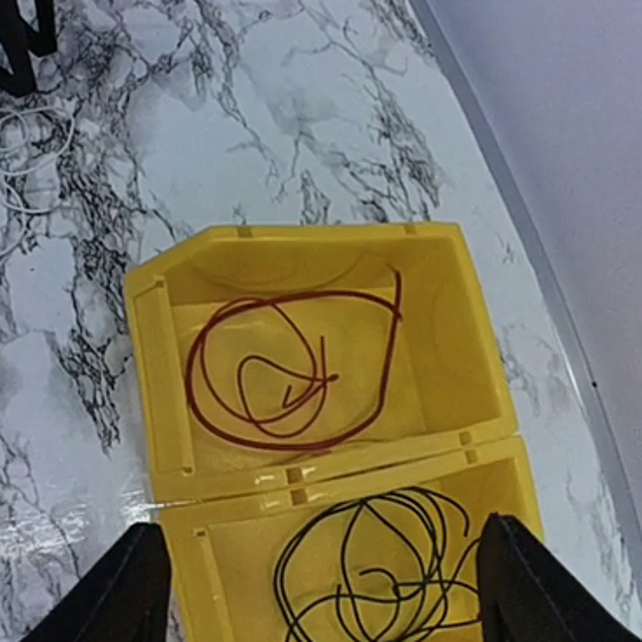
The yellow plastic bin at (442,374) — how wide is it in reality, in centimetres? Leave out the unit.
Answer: 11.8
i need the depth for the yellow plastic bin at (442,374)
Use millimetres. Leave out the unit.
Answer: 334
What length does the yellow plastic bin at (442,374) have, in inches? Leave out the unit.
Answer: 7.1
